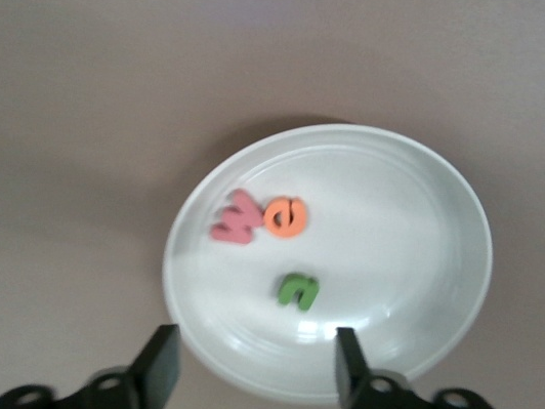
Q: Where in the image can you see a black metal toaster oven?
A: black metal toaster oven not visible
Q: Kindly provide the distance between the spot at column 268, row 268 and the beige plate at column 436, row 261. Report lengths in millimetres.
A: 109mm
